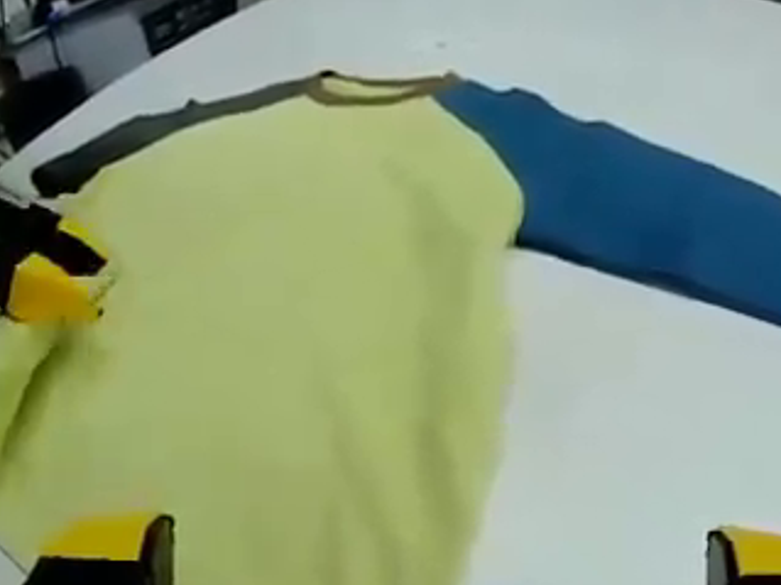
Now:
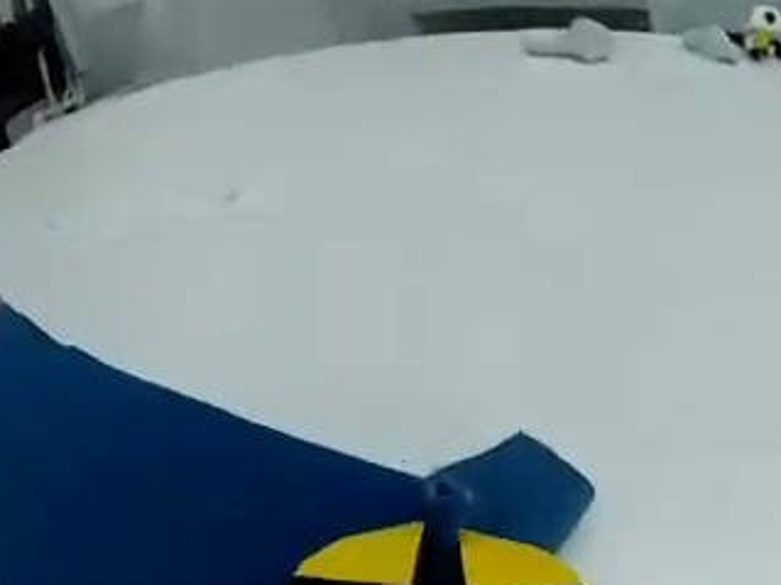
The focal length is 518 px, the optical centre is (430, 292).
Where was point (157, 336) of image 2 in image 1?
[663, 136]
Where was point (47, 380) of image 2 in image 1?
[578, 138]
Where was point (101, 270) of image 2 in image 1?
[559, 81]
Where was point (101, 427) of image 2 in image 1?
[666, 176]
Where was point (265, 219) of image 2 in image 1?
[697, 87]
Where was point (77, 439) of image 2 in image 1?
[645, 179]
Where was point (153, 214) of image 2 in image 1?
[579, 56]
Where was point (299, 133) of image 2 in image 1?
[676, 36]
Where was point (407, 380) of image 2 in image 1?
out of view
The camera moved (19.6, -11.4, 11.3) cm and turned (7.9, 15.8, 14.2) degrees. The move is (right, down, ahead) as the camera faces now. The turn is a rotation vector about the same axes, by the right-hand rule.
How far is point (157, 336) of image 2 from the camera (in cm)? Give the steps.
Same point in image 1: (663, 136)
Lens distortion: too large to triangulate
Depth by eye ≈ 26.2 cm
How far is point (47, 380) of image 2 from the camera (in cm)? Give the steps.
Same point in image 1: (578, 138)
Lens distortion: too large to triangulate
Depth by eye ≈ 22.6 cm
